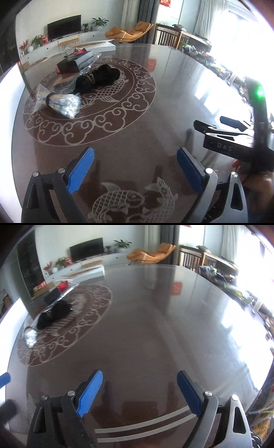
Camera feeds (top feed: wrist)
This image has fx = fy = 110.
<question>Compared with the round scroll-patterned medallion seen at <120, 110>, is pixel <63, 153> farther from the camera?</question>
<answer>no</answer>
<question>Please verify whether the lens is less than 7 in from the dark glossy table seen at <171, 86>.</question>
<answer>no</answer>
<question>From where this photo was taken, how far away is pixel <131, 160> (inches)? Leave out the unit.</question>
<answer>5.4</answer>
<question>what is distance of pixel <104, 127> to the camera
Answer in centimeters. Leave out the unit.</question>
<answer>16.3</answer>
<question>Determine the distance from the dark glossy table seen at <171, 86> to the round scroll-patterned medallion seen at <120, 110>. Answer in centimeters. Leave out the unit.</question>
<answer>16.4</answer>
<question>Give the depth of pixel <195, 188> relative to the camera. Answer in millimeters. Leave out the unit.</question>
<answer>60</answer>
